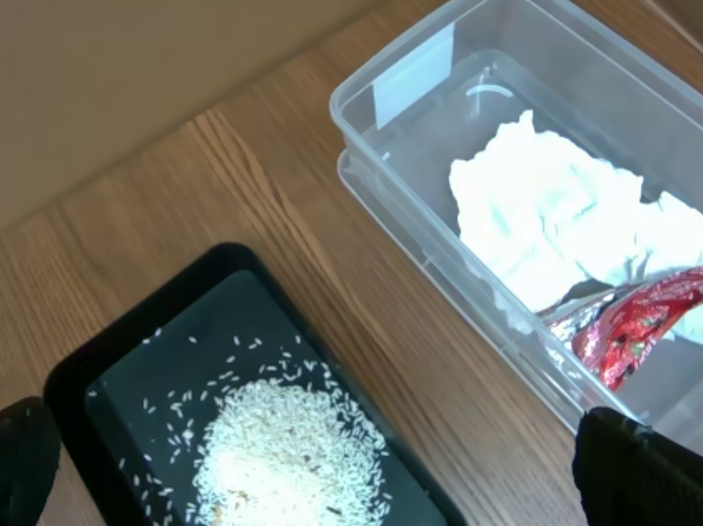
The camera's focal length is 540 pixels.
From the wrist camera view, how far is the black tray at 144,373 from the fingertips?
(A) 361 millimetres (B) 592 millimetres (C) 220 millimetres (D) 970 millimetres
(A)
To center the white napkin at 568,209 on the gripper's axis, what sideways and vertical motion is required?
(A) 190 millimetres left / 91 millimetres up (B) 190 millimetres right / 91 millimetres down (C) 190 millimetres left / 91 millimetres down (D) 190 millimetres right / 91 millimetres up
(B)
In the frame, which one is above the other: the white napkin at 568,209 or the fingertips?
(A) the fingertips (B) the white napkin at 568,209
(B)
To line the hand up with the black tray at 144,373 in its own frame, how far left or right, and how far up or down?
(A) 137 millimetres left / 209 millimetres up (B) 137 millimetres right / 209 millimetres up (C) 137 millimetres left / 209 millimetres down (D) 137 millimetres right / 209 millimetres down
(C)
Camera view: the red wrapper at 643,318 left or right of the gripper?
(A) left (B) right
(B)
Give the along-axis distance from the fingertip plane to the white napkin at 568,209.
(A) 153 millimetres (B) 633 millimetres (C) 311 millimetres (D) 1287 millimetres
(C)
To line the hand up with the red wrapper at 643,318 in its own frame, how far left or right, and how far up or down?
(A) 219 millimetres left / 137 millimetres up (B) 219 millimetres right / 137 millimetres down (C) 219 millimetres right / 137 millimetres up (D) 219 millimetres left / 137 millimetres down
(B)
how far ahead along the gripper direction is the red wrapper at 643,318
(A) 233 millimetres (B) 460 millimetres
(A)
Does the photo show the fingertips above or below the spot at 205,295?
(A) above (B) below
(B)
